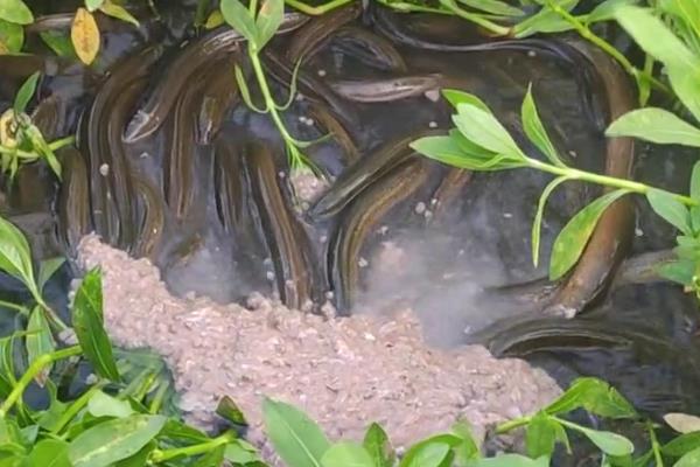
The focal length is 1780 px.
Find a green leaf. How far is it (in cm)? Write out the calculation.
Pixel: (93, 326)
Edges: (85, 274), (103, 376)
Size in the image = √((103 - 85)² + (376 - 274)²) = 104 px
Actual size ≈ 7.0 cm
Distance = focal length × actual size / size in the image = 1780 × 7.0 / 104 = 119.8 cm
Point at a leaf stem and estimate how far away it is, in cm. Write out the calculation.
Pixel: (191, 448)
Edges: (148, 459), (235, 438)
Size in the image = √((235 - 148)² + (459 - 438)²) = 89 px
Actual size ≈ 5.8 cm
Distance = focal length × actual size / size in the image = 1780 × 5.8 / 89 = 116.0 cm
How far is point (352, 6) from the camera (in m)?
1.538
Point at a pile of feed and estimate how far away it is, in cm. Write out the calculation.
Pixel: (310, 359)
Edges: (104, 313), (548, 401)
Size in the image = √((548 - 104)² + (401 - 313)²) = 453 px
Actual size ≈ 34.0 cm
Distance = focal length × actual size / size in the image = 1780 × 34.0 / 453 = 133.6 cm
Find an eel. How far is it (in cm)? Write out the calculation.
Pixel: (280, 230)
Edges: (251, 143), (305, 306)
Size in the image = √((305 - 251)² + (306 - 143)²) = 172 px
Actual size ≈ 13.8 cm
Distance = focal length × actual size / size in the image = 1780 × 13.8 / 172 = 142.8 cm
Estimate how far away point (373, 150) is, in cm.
148.2
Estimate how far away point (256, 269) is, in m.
1.423
